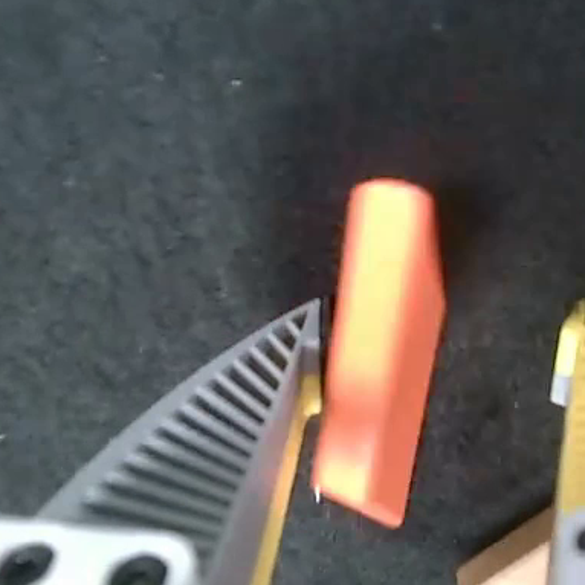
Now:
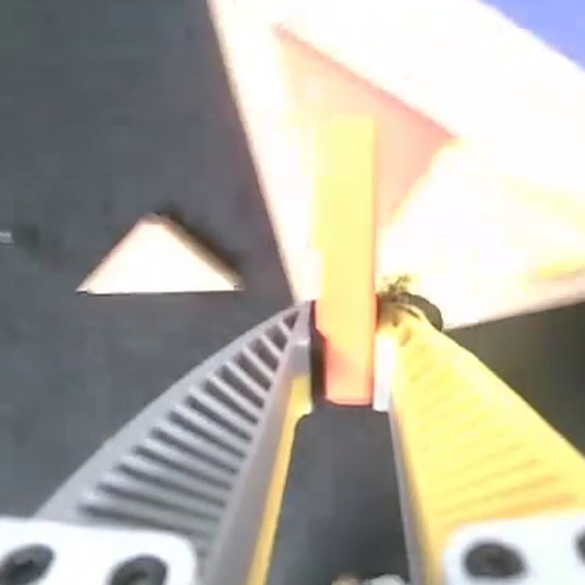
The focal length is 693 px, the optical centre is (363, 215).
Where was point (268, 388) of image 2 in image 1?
on the gripper
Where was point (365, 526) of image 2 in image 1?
out of view
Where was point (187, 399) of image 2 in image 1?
on the gripper
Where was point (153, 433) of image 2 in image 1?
on the gripper
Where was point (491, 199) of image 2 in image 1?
out of view
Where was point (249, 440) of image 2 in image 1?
on the gripper
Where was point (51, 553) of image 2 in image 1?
on the gripper
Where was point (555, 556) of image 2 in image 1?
on the gripper
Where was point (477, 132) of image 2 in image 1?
out of view
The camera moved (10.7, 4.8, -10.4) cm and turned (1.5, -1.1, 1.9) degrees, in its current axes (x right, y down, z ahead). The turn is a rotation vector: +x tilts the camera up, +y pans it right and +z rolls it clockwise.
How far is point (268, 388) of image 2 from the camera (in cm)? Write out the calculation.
Match in image 1: it moves with the camera, so can't triangulate
Estimated depth ≈ 10.5 cm
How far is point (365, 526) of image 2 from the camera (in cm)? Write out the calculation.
Match in image 1: out of view, so can't triangulate
Estimated depth ≈ 27.4 cm
